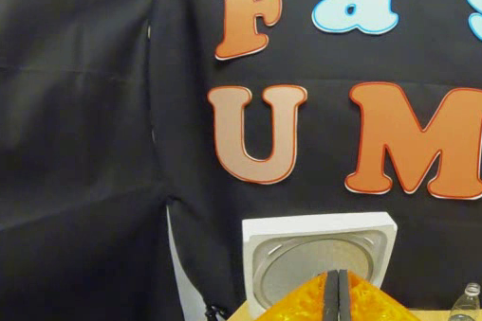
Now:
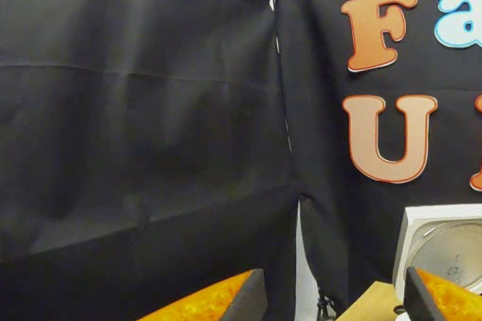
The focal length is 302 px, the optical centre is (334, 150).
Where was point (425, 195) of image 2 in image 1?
[295, 197]
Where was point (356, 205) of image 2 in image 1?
[228, 207]
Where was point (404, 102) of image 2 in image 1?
[271, 93]
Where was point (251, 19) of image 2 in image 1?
[124, 5]
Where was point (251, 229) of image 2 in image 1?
[111, 237]
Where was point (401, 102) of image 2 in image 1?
[268, 93]
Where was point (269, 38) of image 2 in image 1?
[141, 25]
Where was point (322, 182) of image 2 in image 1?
[193, 183]
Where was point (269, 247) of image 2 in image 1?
[138, 255]
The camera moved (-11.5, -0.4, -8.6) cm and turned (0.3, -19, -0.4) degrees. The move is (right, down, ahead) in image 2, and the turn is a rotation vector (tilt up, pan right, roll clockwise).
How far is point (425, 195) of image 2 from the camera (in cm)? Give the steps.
Same point in image 1: (295, 197)
Lens distortion: too large to triangulate
Depth by eye ≈ 86.9 cm
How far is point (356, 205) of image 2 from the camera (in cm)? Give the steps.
Same point in image 1: (228, 207)
Lens distortion: too large to triangulate
Depth by eye ≈ 103.6 cm
